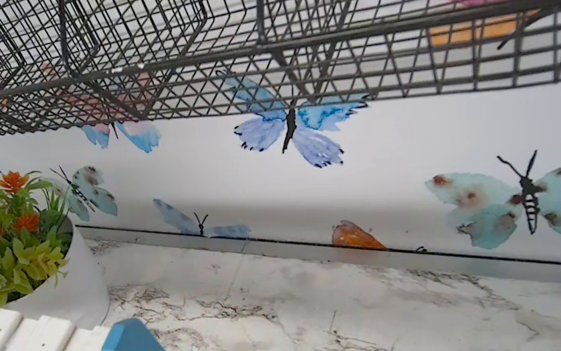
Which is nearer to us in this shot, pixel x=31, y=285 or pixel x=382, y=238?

Pixel x=31, y=285

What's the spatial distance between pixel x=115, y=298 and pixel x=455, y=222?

About 391 mm

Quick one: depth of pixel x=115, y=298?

About 539 mm

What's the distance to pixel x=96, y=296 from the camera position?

About 492 mm

